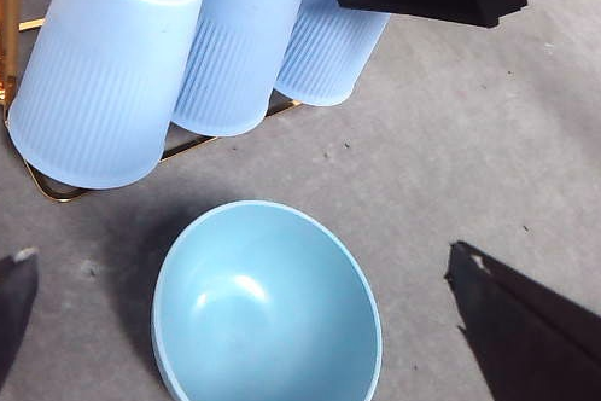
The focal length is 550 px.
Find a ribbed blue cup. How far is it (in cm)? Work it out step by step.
Position in the image: (88, 120)
Endpoints: (40, 32), (180, 85)
Size in pixels = √((180 − 40)² + (85 − 32)²) = 150 px
Physical size ≈ 6.7 cm
Distance = focal length × physical size ÷ size in pixels = 550 × 6.7 ÷ 150 = 24.6 cm
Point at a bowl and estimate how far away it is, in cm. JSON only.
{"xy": [266, 323], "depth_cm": 31.0}
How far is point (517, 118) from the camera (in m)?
0.529
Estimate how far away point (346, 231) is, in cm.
38.2
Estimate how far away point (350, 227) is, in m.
0.385
